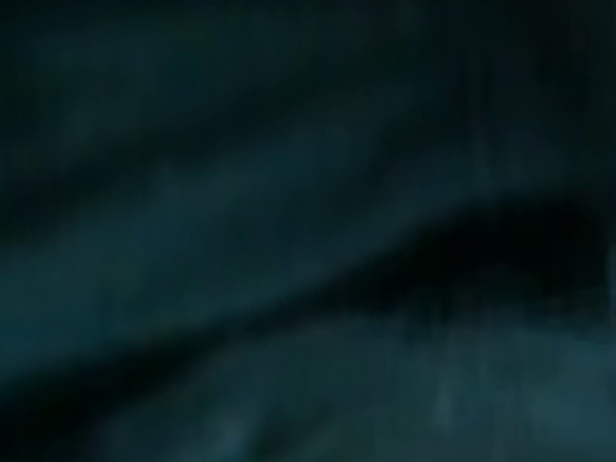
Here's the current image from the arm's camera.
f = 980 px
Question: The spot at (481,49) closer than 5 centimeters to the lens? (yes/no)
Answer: no

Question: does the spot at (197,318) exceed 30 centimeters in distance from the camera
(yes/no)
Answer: no

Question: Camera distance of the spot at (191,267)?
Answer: around 14.0 centimeters

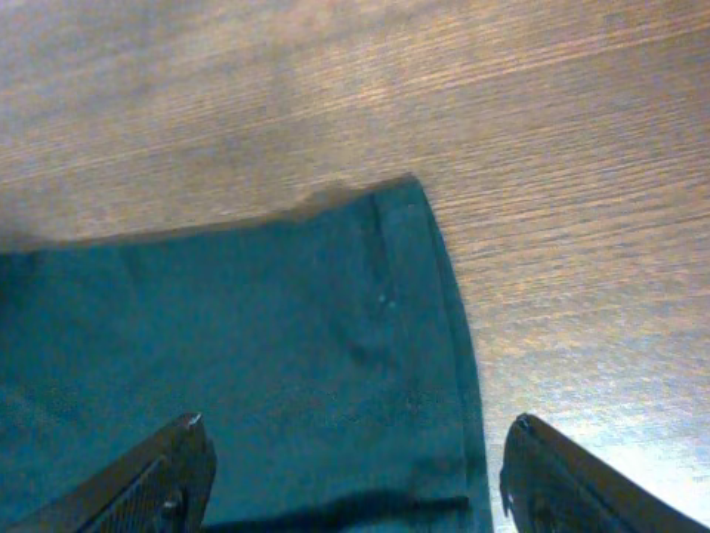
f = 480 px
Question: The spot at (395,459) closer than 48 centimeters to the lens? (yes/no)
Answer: yes

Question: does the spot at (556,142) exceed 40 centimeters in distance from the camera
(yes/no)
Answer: no

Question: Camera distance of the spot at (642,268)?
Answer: around 22.7 centimeters

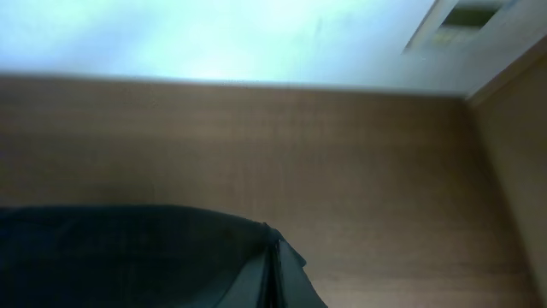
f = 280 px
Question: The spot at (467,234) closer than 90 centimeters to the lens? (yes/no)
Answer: yes

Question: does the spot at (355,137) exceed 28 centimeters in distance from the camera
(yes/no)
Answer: yes

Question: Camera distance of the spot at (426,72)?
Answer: around 62.5 centimeters

